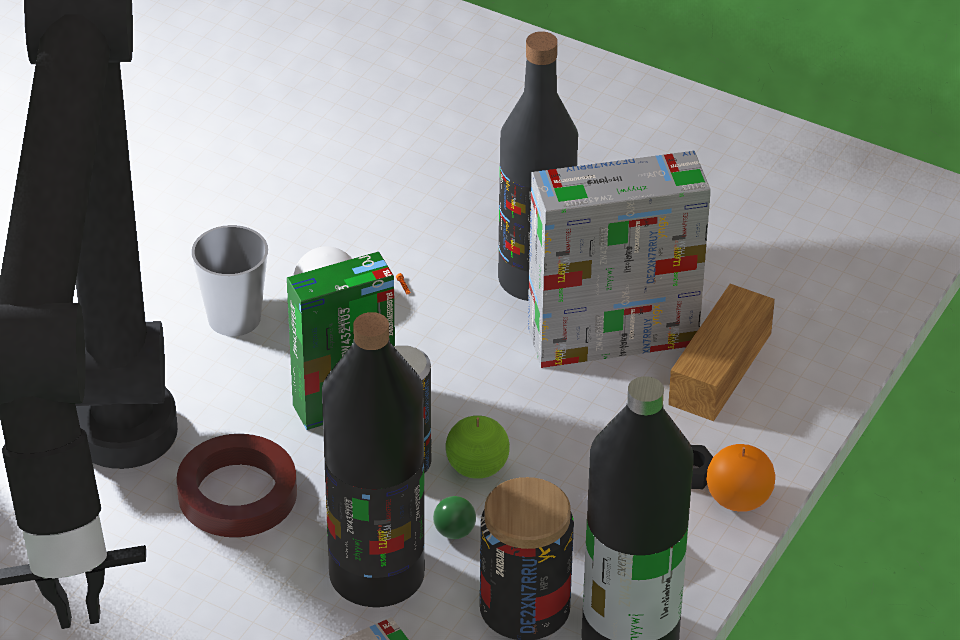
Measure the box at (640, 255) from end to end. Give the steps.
Actual size ≈ 17.1 cm
Opposite edges: (529, 270), (705, 247)
Size in pixels = sqrt((705 - 529)^2 + (270 - 247)^2) = 177 px
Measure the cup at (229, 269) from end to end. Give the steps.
Actual size ≈ 10.9 cm
Opposite edges: (229, 225), (229, 335)
Size in pixels = 335 - 225 = 110 px
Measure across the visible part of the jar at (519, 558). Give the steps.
Actual size ≈ 8.0 cm
Opposite edges: (480, 558), (571, 558)
Size in pixels = 571 - 480 = 91 px
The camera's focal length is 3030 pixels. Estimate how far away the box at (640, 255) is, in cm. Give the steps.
Distance from the camera = focal length * actual size / size in pixels = 3030 * 17.1 / 177 = 292.7 cm
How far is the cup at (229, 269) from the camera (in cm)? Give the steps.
Distance from the camera = focal length * actual size / size in pixels = 3030 * 10.9 / 110 = 300.2 cm
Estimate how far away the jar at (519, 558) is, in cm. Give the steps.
Distance from the camera = focal length * actual size / size in pixels = 3030 * 8.0 / 91 = 266.4 cm
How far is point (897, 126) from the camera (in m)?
4.33
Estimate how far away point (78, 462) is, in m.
2.34
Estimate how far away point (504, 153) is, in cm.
294.1
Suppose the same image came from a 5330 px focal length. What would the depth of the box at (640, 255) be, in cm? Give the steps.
Distance from the camera = focal length * actual size / size in pixels = 5330 * 17.1 / 177 = 514.9 cm
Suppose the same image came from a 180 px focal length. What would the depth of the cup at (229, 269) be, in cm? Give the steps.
Distance from the camera = focal length * actual size / size in pixels = 180 * 10.9 / 110 = 17.8 cm
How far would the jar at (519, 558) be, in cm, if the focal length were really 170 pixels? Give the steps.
Distance from the camera = focal length * actual size / size in pixels = 170 * 8.0 / 91 = 14.9 cm
